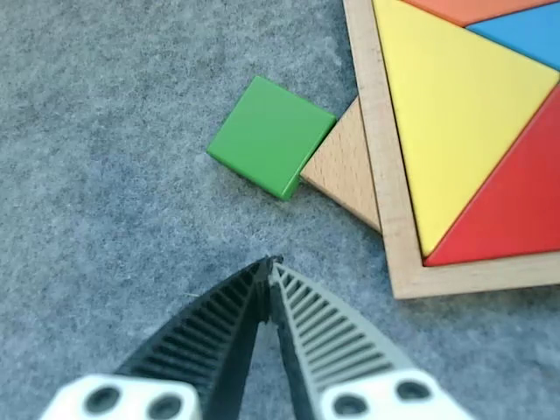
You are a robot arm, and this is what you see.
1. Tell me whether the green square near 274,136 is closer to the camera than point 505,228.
No.
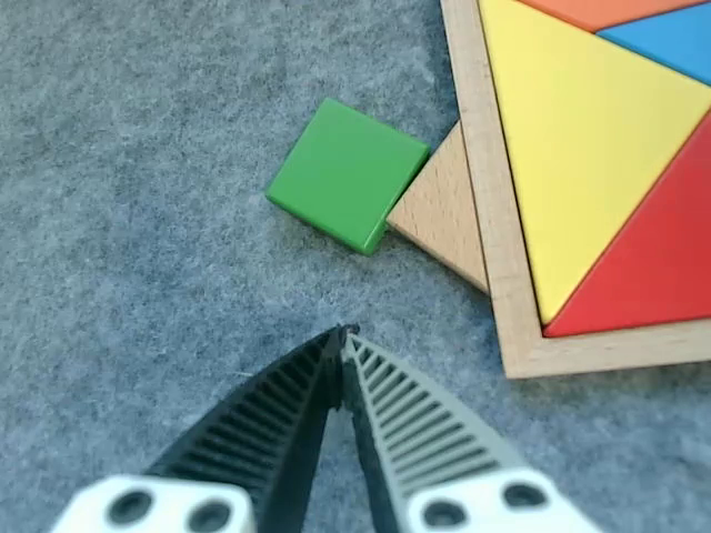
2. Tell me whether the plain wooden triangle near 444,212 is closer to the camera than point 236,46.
Yes.
